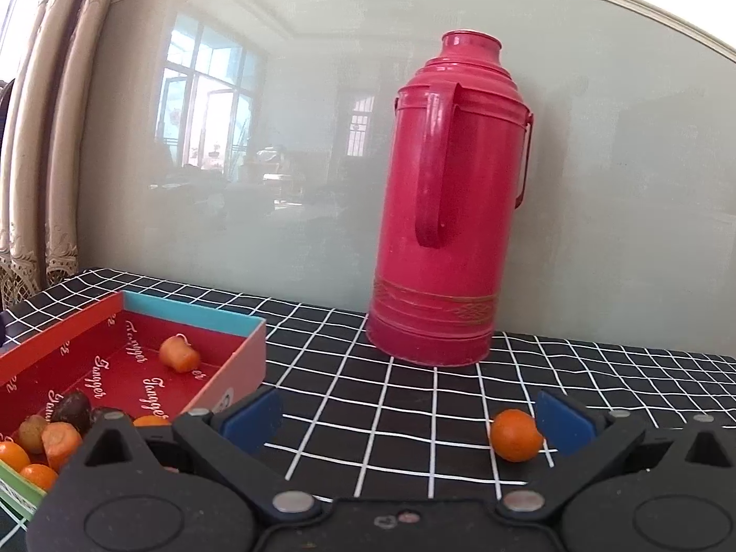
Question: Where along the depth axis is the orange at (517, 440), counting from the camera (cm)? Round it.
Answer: 25

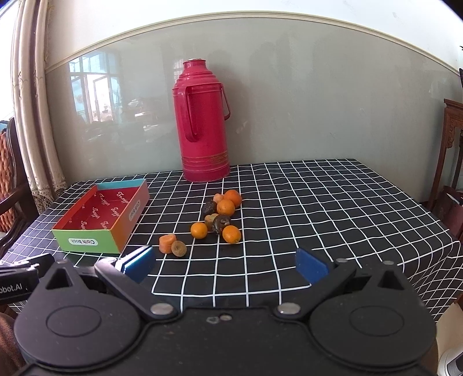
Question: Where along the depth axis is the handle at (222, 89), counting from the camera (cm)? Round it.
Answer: 56

